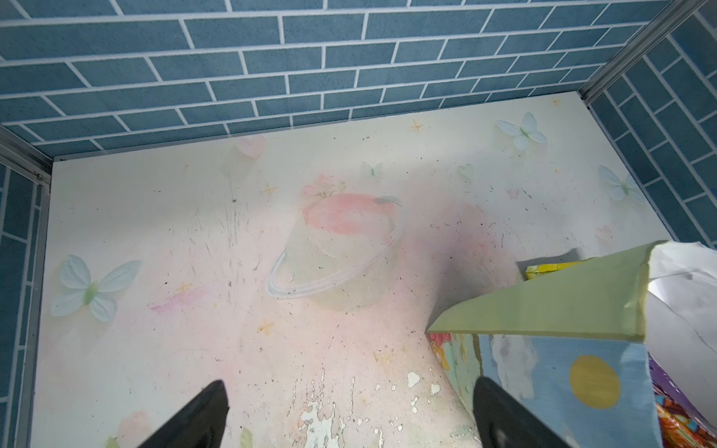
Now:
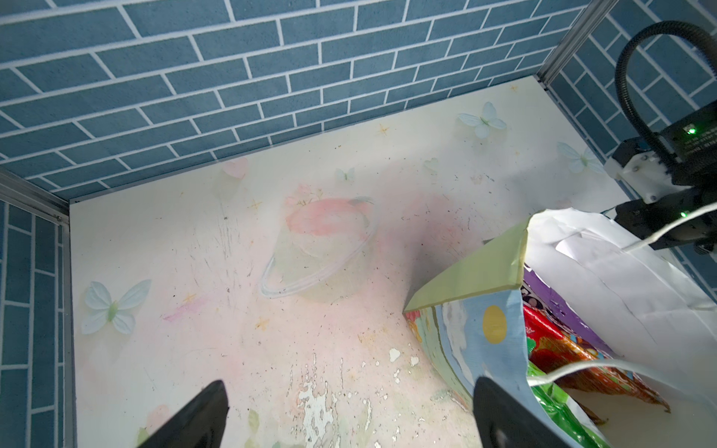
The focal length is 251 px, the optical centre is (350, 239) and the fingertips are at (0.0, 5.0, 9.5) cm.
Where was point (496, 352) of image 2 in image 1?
[597, 420]
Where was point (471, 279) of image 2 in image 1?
[543, 313]
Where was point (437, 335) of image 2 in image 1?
[478, 369]
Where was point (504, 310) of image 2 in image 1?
[616, 368]
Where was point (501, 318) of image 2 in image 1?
[609, 377]
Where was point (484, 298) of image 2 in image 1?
[573, 343]
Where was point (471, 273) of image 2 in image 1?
[540, 305]
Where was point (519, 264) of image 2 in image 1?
[637, 307]
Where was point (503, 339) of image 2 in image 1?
[612, 406]
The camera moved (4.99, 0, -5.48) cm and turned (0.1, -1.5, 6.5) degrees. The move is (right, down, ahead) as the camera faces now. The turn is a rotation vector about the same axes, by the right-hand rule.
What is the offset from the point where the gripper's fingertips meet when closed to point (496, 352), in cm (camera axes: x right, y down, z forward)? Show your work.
Match in image 1: (597, 420)
Lens distortion: small
With the camera's turn undone = (597, 420) rotated by (-0.1, 1.5, -6.5) degrees = (630, 395)
Shift in x = 630 - 496 = 134 px
Pixels from centre = 630 - 350 = 280 px
Depth = (focal length * move right - pixels from centre * move ahead) / shift = (251 * 4.99 - 280 * (-5.48)) / 134 = (1252.49 - (-1534.4)) / 134 = 2786.89 / 134 = 20.8 cm
Right of the camera: about 12.3 cm
Down from the camera: about 8.7 cm
From the fingertips = (right, down, depth) - fingertips = (12.3, 8.7, 20.8) - (0.0, 5.0, 9.5) = (12.3, 3.7, 11.3) cm
If I closed now, would that point be between the fingertips? no
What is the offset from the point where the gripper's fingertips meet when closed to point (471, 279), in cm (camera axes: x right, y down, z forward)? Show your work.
Match in image 1: (543, 313)
Lens distortion: small
With the camera's turn undone = (543, 313) rotated by (-0.1, 1.5, -6.5) degrees = (561, 292)
Shift in x = 561 - 471 = 90 px
Pixels from centre = 561 - 350 = 211 px
Depth = (focal length * move right - pixels from centre * move ahead) / shift = (251 * 4.99 - 211 * (-5.48)) / 90 = (1252.49 - (-1156.28)) / 90 = 2408.77 / 90 = 26.8 cm
Right of the camera: about 13.0 cm
Down from the camera: about 4.0 cm
From the fingertips = (right, down, depth) - fingertips = (13.0, 4.0, 26.8) - (0.0, 5.0, 9.5) = (13.0, -1.0, 17.3) cm
If I closed now, would that point be between the fingertips? no
